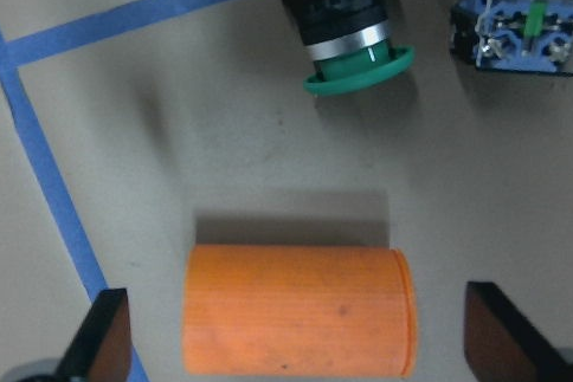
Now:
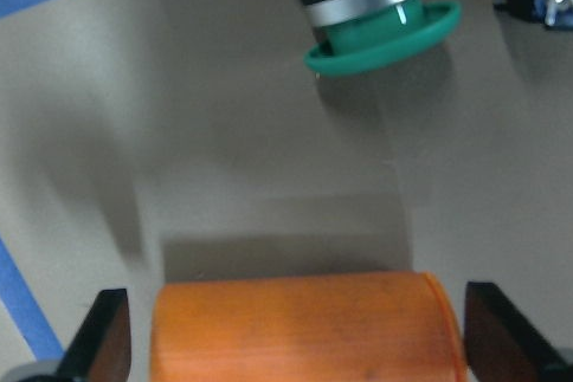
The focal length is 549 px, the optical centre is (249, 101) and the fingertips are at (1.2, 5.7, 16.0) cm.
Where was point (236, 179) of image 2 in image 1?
[252, 170]
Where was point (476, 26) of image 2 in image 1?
[436, 64]
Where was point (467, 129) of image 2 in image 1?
[430, 142]
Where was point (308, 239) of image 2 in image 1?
[307, 220]
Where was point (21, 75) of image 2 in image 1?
[101, 84]
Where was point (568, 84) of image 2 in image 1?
[510, 111]
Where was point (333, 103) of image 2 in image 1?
[327, 116]
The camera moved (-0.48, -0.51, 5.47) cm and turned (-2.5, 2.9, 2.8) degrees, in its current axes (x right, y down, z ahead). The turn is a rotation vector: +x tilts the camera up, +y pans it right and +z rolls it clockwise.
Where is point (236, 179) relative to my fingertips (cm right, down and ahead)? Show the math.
Same point in image 1: (252, 170)
Lens distortion: small
With the camera's turn undone = (252, 170) rotated by (2.5, -2.9, -2.8) degrees = (227, 146)
Parallax in y = 146 - 179 = -33 px
Pixels from centre = 146 - 101 = 45 px
Depth = (focal length * move down - pixels from centre * move ahead) / parallax = (549 * (-0.51) - 45 * 5.47) / (-33) = (-279.99 - 246.15) / (-33) = -526.14 / (-33) = 15.9 cm
Right of the camera = (x - centre x) * depth / focal length = (236 - 249) * 15.9 / 549 = -0.4 cm
Down from the camera = (y - centre y) * depth / focal length = (179 - 101) * 15.9 / 549 = 2.3 cm
Offset = (right, down, depth) - fingertips = (-0.4, 2.3, 15.9) - (1.2, 5.7, 16.0) = (-1.6, -3.4, -0.1) cm
Between the fingers? no
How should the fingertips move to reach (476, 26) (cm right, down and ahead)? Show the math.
Same point in image 1: (436, 64)
Lens distortion: small
With the camera's turn undone = (436, 64) rotated by (2.5, -2.9, -2.8) degrees = (404, 32)
Parallax in x = 404 - 476 = -72 px
Pixels from centre = 404 - 249 = 155 px
Depth = (focal length * move right - pixels from centre * move ahead) / parallax = (549 * (-0.48) - 155 * 5.47) / (-72) = (-263.52 - 847.85) / (-72) = -1111.37 / (-72) = 15.4 cm
Right of the camera = (x - centre x) * depth / focal length = (476 - 249) * 15.4 / 549 = 6.4 cm
Down from the camera = (y - centre y) * depth / focal length = (26 - 101) * 15.4 / 549 = -2.1 cm
Offset = (right, down, depth) - fingertips = (6.4, -2.1, 15.4) - (1.2, 5.7, 16.0) = (5.2, -7.8, -0.6) cm
Between the fingers? no
